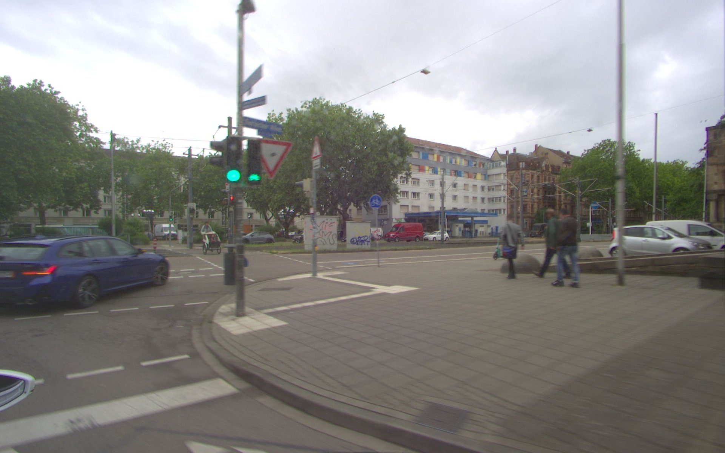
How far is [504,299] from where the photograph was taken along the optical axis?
7303 millimetres

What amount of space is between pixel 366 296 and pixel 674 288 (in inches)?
257

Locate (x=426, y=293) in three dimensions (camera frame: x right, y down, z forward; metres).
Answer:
(1.46, 1.33, 8.50)

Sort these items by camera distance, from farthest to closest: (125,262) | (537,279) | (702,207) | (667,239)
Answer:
(702,207) → (667,239) → (537,279) → (125,262)

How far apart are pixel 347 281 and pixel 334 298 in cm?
256

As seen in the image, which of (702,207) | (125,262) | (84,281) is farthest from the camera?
(702,207)

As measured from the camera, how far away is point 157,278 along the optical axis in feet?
34.2

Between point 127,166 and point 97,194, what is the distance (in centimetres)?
930

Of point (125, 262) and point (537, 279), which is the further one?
point (537, 279)

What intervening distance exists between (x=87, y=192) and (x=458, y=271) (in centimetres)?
6922

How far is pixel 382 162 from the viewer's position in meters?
53.3

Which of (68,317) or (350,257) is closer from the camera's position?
(68,317)

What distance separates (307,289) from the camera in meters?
9.74

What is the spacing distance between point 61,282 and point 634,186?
95.0m

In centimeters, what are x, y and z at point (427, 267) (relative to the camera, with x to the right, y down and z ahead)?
(261, 134, 1492)

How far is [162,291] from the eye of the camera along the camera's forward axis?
9645 mm

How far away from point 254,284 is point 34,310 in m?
5.01

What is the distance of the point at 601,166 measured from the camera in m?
77.1

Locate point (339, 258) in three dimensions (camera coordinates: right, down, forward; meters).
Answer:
(-1.26, 1.27, 19.80)

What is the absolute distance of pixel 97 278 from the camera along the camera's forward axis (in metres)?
8.03

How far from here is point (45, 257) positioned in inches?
274

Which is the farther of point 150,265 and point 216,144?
point 150,265

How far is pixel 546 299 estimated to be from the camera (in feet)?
23.6
